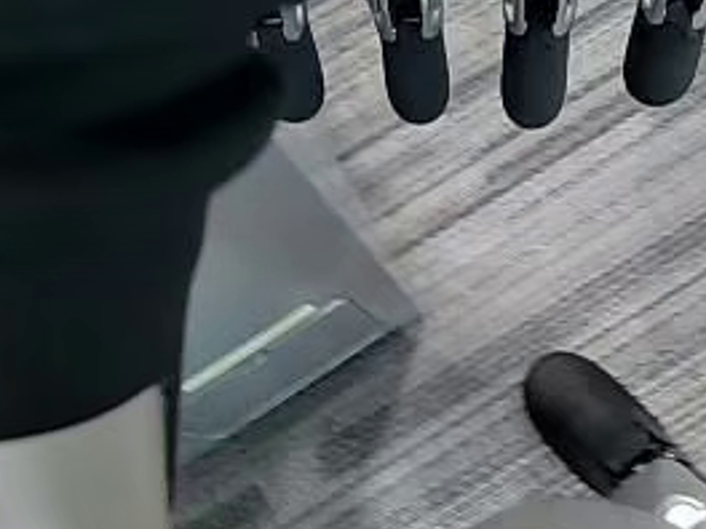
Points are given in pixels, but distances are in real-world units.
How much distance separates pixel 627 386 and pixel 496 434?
0.10 meters

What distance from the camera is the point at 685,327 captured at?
1.806 feet

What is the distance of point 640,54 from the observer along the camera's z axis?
6.58 inches

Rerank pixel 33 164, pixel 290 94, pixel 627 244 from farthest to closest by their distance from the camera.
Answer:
pixel 627 244 > pixel 290 94 > pixel 33 164

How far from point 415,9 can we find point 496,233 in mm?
436

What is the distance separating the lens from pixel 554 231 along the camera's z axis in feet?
1.94

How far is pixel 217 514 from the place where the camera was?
0.58 metres

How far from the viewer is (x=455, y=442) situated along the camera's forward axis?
1.844ft

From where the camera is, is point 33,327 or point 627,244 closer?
point 33,327

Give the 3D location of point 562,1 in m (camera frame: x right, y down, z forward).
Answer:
(0.041, -0.051, 0.163)

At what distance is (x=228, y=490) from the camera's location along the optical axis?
589mm

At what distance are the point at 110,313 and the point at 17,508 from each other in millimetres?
18

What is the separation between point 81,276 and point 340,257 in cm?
41.0

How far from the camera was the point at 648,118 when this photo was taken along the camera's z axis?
1.968 feet

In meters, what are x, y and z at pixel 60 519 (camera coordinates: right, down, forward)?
(-0.023, 0.021, 0.070)

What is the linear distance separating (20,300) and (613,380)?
52.3 cm

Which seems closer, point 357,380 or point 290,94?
point 290,94

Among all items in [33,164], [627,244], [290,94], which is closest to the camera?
[33,164]

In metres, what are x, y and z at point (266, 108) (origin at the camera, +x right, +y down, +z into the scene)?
(-0.007, -0.012, 0.068)

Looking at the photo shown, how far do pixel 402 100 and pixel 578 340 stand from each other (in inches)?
15.83

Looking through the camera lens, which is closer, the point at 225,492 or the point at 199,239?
the point at 199,239

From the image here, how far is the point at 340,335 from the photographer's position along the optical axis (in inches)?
21.53

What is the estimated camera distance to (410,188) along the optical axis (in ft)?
2.04
